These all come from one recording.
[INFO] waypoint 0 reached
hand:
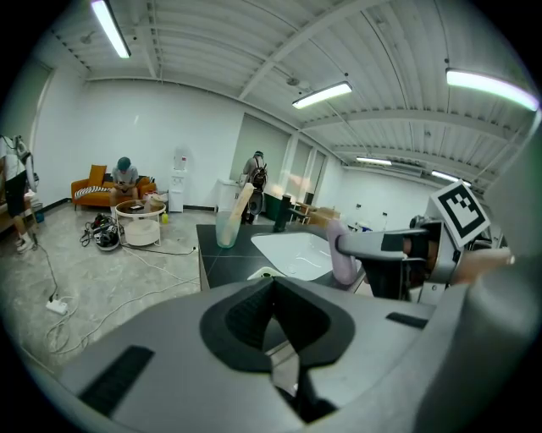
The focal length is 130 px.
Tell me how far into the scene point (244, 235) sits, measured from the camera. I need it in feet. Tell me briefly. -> Approximately 1.6 ft.
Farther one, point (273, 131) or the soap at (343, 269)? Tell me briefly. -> Farther: point (273, 131)
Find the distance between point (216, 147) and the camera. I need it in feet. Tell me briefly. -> Around 7.9 ft.
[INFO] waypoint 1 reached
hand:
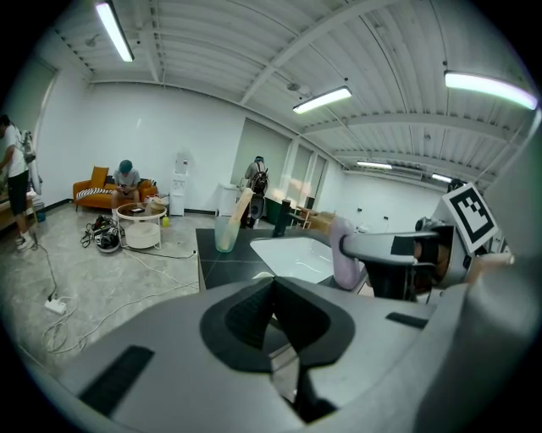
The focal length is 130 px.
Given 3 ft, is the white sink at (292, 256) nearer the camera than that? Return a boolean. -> True
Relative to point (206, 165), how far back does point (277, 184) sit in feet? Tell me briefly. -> Around 3.7 ft deeper.
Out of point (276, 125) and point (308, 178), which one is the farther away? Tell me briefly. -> That would be point (308, 178).
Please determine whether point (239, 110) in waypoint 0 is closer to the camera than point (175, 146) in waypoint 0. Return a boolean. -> False
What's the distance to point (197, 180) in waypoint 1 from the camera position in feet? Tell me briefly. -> Maybe 7.9 ft.
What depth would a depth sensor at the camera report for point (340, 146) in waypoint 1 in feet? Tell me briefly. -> 11.4 ft.
